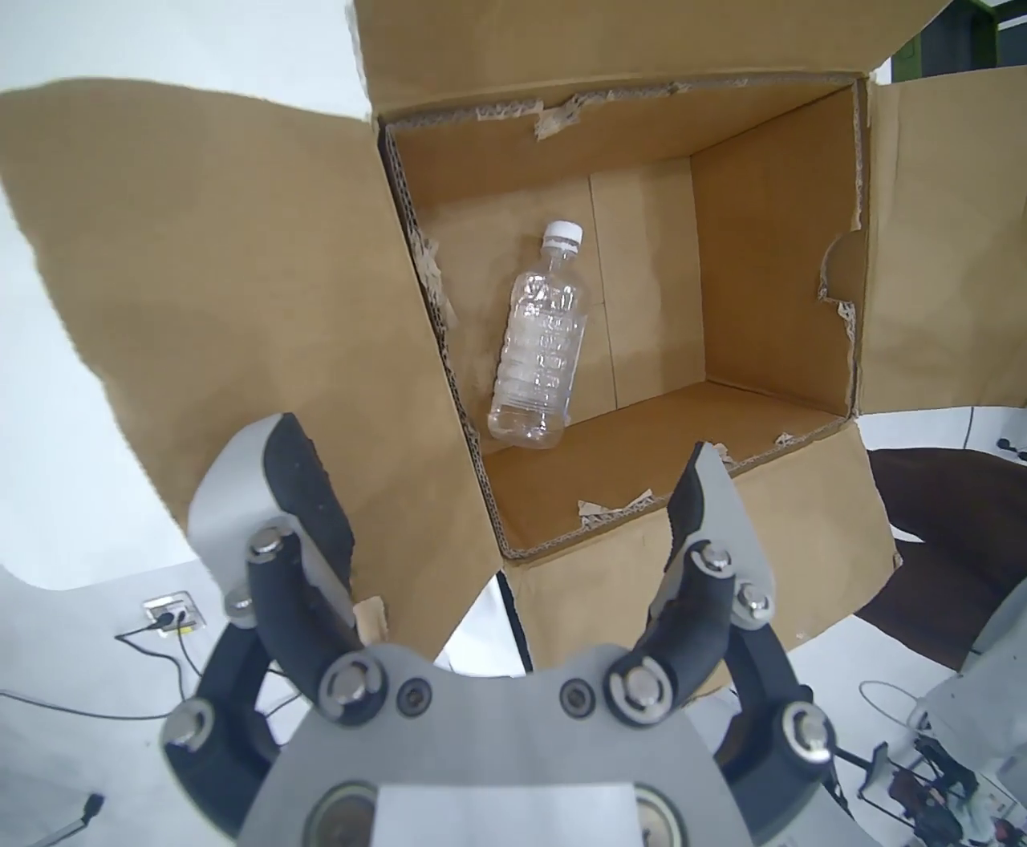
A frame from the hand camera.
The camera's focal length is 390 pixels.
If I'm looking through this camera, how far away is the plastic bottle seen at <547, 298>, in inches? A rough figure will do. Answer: The camera sees the plastic bottle seen at <547, 298> at a depth of 12 inches.
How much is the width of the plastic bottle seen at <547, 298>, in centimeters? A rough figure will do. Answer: The plastic bottle seen at <547, 298> measures 6 centimeters across.
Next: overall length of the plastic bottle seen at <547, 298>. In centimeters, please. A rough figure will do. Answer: The longest side of the plastic bottle seen at <547, 298> is approximately 18 centimeters.
